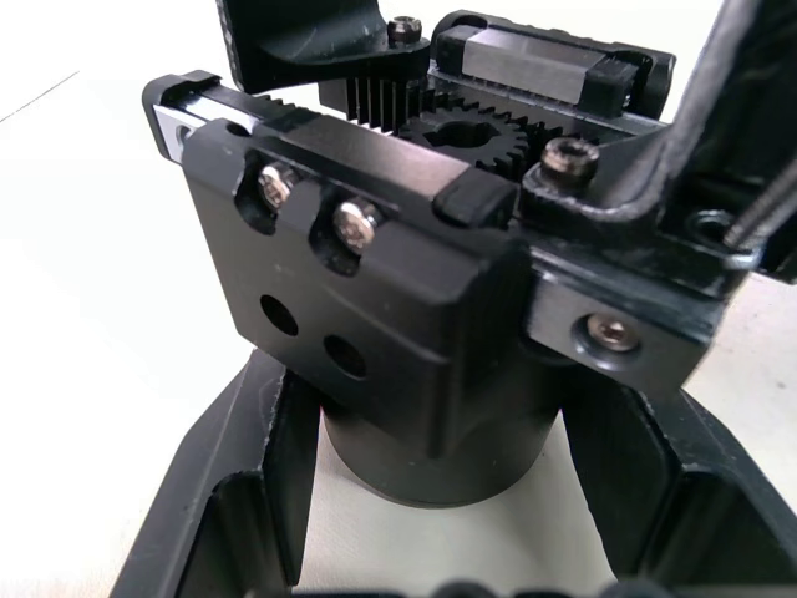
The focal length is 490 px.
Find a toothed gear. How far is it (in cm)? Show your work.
Position in the image: (482, 137)
Edges: (421, 114), (528, 154)
Apparent size = sqrt((528 - 421)^2 + (154 - 114)^2) = 114 px
Physical size: about 1.5 cm
Depth = focal length * physical size / apparent size = 490 * 1.5 / 114 = 6.4 cm
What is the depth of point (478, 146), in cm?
6.4
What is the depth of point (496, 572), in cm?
8.4
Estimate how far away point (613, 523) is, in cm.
7.0
